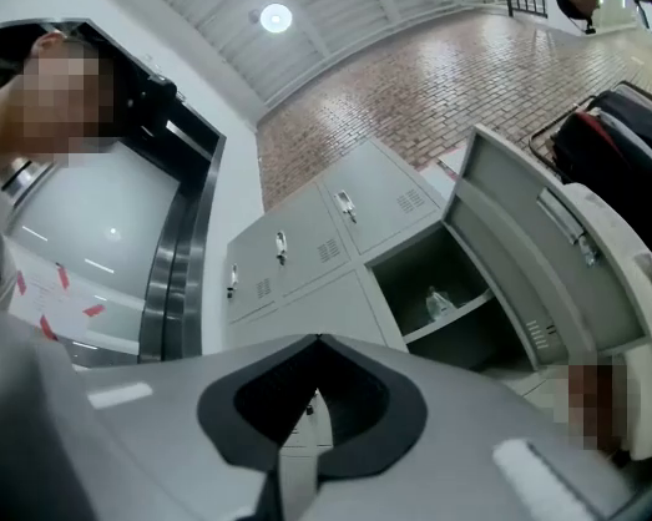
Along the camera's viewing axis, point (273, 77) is 268.9cm out.
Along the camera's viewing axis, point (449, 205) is 38.9cm out.
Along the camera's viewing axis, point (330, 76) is 218.9cm out.
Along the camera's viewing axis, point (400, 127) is 114.1cm out.
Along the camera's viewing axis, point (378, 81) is 150.6cm out.
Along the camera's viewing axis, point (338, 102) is 171.9cm out.
